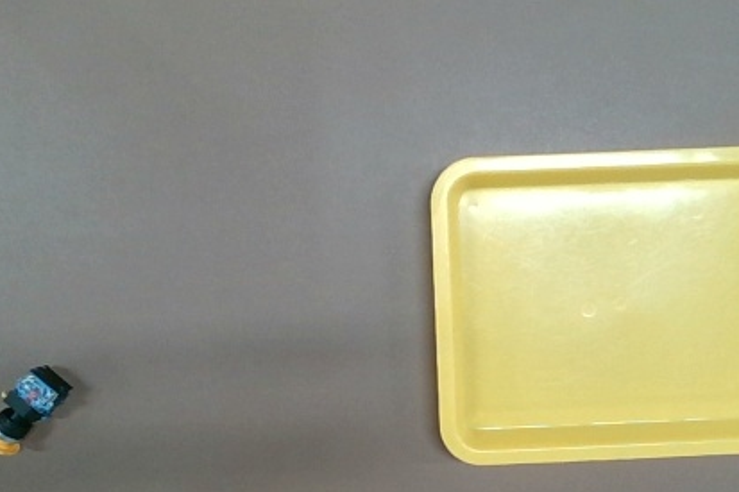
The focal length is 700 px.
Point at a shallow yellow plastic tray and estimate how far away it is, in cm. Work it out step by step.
Position in the image: (628, 297)
Edge pixels: (627, 152), (640, 457)
Apparent span = sqrt((640 - 627)**2 + (457 - 152)**2) = 305 px
Actual span ~ 26.4 cm
Depth = focal length * actual span / apparent span = 700 * 26.4 / 305 = 60.6 cm
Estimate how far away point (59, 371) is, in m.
0.625
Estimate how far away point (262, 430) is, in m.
0.633
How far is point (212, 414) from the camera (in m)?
0.631
